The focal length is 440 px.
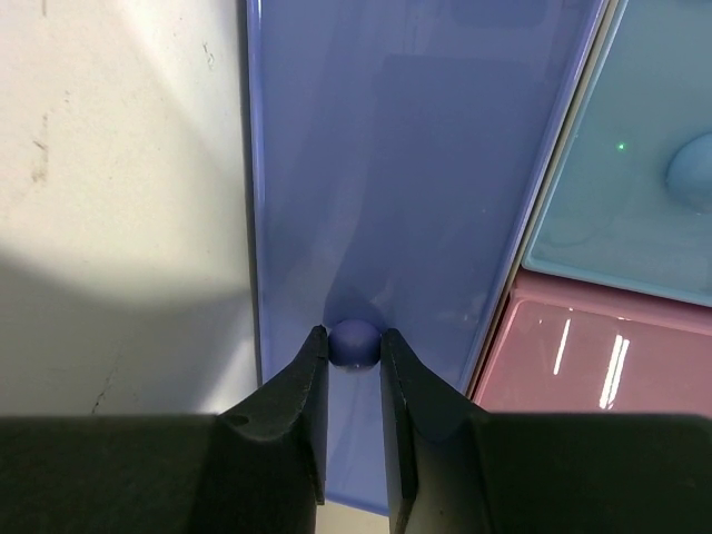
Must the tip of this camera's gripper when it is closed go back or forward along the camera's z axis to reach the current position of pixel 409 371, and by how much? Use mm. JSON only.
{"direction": "back", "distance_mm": 47}

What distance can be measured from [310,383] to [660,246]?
3.95 inches

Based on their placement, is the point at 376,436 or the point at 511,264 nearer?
the point at 511,264

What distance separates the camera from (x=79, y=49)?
6.1cm

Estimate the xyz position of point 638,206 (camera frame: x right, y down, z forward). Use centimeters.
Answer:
(7.2, -1.7, 11.4)

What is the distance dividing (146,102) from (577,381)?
0.14 meters

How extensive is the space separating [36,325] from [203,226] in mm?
49

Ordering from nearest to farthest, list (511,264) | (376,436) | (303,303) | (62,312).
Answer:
(62,312) → (511,264) → (303,303) → (376,436)

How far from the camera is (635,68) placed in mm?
96

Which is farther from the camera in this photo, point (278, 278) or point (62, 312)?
point (278, 278)

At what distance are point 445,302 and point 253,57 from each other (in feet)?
0.28

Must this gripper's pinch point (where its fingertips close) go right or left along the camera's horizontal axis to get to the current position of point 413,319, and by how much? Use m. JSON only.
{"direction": "right", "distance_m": 0.018}

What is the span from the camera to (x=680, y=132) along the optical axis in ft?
0.33

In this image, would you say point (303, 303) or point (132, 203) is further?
point (303, 303)

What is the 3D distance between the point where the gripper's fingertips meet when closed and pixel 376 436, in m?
0.05

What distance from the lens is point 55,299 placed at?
0.07 meters

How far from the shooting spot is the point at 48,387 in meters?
0.07

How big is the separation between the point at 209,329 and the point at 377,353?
0.05 m

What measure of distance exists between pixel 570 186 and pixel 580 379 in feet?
0.21

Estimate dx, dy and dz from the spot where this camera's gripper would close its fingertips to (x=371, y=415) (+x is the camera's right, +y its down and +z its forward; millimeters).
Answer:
(5, 33, 18)

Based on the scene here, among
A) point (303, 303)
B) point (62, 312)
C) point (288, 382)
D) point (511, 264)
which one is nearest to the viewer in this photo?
point (62, 312)

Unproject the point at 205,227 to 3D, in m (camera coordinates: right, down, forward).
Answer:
(-0.039, -0.011, 0.108)

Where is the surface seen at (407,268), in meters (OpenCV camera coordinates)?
(0.013, -0.001, 0.128)

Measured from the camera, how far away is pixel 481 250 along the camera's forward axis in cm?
12.0

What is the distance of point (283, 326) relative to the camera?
152 millimetres

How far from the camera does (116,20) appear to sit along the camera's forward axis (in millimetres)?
66

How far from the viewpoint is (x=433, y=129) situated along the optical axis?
4.18 inches
